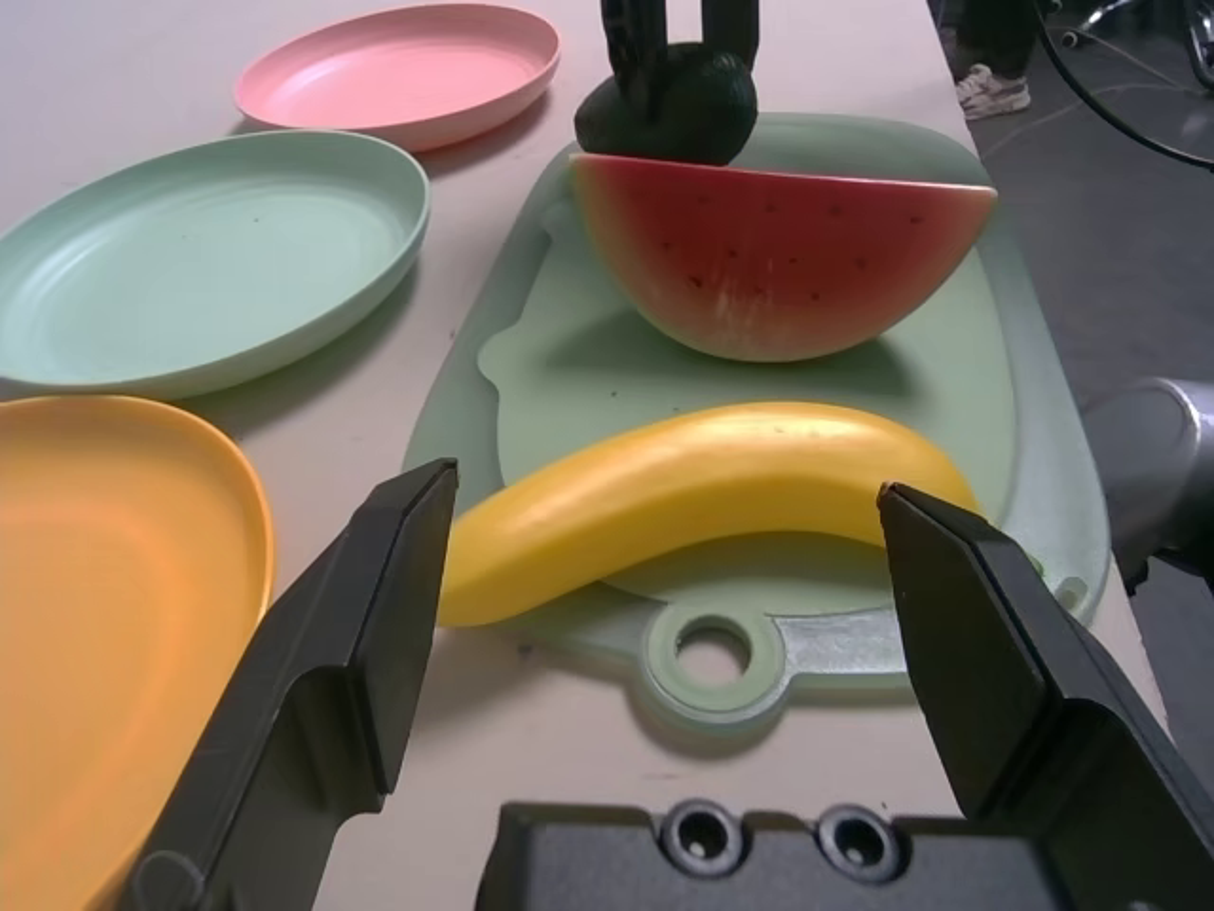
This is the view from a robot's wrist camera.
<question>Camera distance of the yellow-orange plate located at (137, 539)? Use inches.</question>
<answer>I'd say 9.2 inches.</answer>
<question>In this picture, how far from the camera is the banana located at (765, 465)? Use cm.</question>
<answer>About 19.6 centimeters.</answer>
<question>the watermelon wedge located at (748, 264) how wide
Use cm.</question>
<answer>Something like 6.0 centimeters.</answer>
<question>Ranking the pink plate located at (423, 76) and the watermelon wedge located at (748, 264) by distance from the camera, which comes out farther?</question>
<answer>My answer is the pink plate.</answer>
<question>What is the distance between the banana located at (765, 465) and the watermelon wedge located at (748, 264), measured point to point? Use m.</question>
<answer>They're about 0.079 meters apart.</answer>
